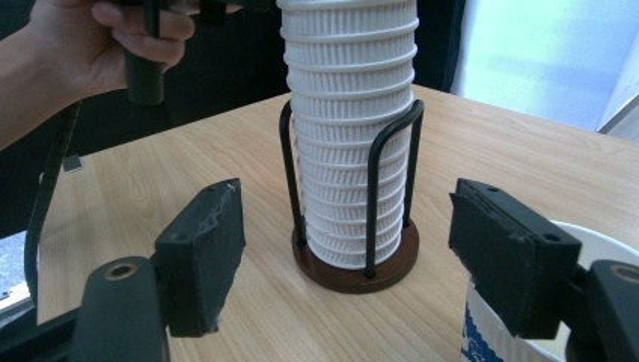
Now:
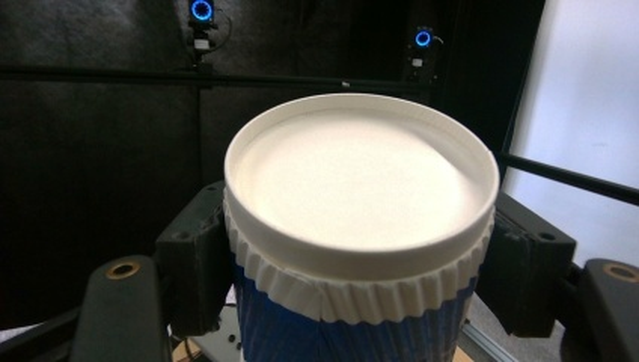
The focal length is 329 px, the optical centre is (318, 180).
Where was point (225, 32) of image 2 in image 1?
out of view
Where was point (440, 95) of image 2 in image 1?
out of view
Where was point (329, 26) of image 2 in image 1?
out of view
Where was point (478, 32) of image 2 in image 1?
out of view
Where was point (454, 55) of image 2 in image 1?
out of view
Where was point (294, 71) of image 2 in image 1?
out of view
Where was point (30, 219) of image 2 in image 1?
out of view
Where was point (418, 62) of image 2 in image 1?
out of view
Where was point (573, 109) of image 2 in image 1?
out of view
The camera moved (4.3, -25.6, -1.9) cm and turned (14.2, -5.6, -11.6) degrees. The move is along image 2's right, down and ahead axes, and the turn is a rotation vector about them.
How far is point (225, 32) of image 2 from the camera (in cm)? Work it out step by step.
In image 1: out of view, so can't triangulate
Depth by eye ~ 110.5 cm
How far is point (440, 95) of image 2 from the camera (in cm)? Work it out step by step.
In image 1: out of view, so can't triangulate
Depth by eye ~ 151.7 cm
